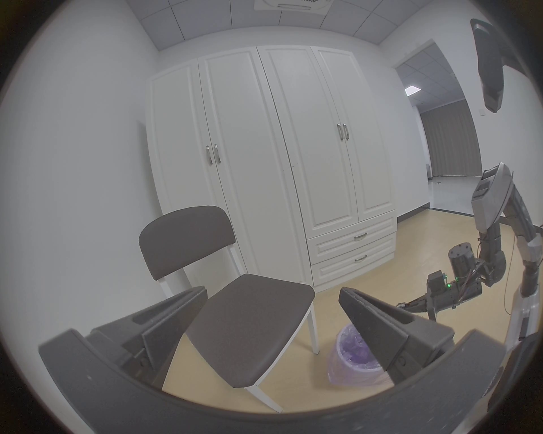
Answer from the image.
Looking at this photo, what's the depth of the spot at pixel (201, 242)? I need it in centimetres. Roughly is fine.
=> 54 cm
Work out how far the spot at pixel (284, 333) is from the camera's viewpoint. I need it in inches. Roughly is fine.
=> 13 in
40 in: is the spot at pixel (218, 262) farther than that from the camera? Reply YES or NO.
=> NO
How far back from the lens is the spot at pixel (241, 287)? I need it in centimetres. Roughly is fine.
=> 57 cm
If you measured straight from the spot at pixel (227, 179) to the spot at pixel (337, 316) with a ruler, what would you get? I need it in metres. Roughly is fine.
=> 1.02 m
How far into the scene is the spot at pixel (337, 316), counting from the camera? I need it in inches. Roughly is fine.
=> 29 in
